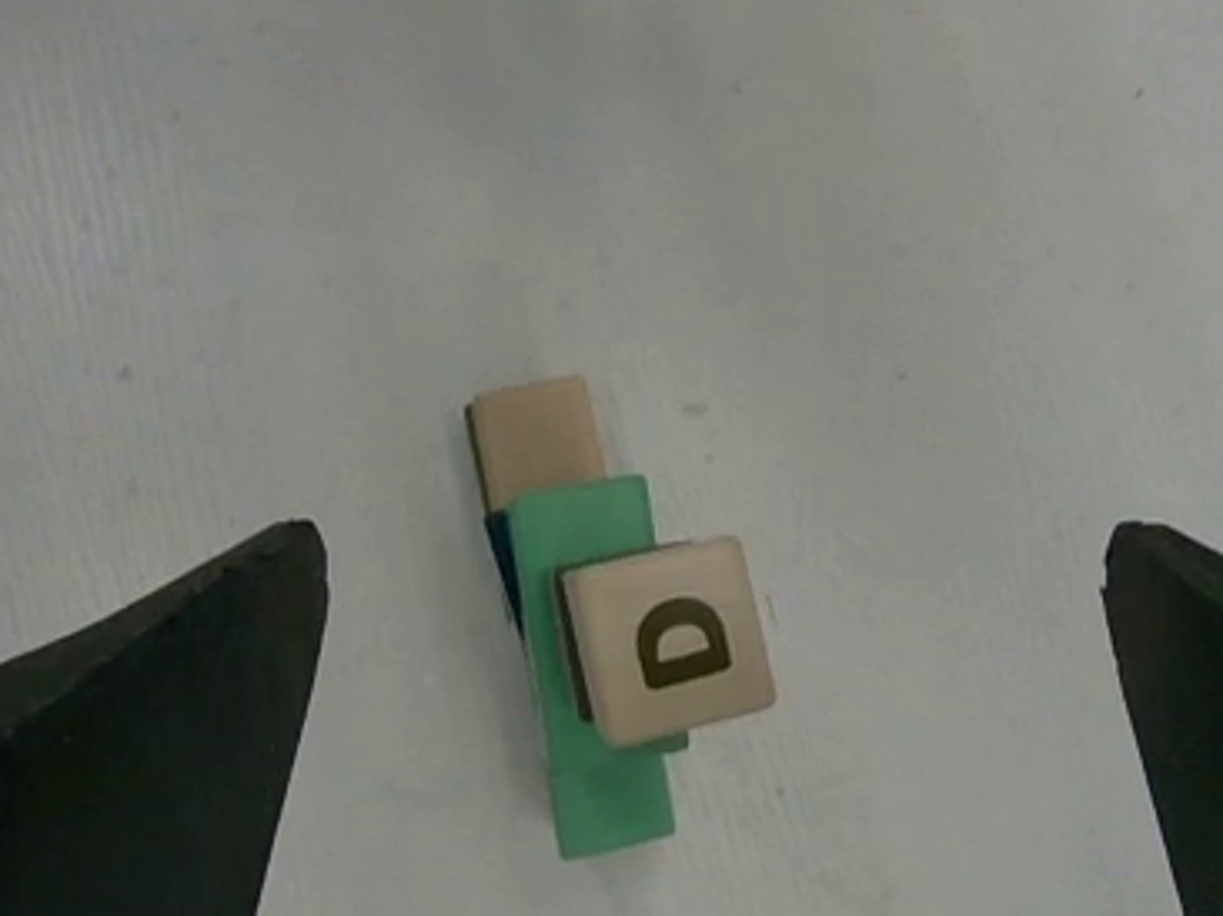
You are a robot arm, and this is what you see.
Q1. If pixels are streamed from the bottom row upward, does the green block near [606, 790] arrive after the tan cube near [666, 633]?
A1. No

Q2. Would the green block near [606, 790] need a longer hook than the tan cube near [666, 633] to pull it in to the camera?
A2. Yes

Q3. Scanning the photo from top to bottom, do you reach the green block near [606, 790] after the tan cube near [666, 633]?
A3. Yes

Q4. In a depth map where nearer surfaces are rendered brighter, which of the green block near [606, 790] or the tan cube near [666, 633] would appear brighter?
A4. The tan cube

